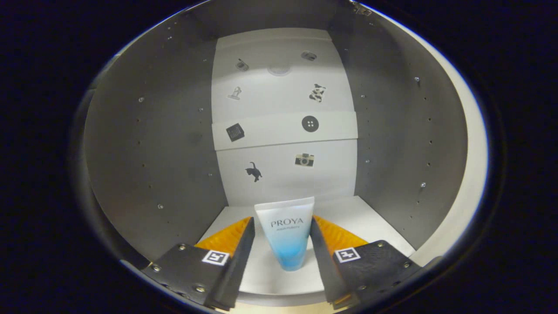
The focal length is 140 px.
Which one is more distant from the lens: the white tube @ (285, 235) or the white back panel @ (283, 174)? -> the white back panel
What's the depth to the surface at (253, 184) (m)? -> approximately 0.338 m
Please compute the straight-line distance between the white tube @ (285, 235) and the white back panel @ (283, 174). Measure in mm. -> approximately 220 mm
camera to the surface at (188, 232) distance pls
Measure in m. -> approximately 0.171 m
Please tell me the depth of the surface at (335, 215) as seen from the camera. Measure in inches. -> approximately 10.1 in
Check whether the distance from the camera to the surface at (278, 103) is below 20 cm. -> nope
